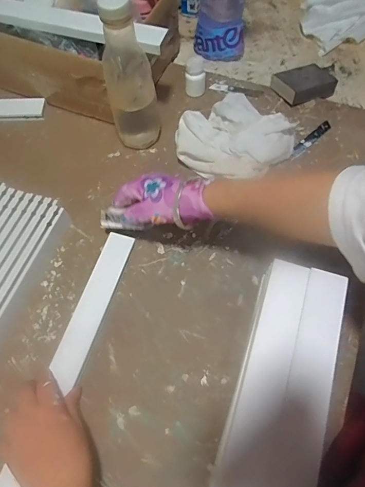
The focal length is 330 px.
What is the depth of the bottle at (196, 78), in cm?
61.3
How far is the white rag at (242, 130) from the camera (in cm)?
56.0
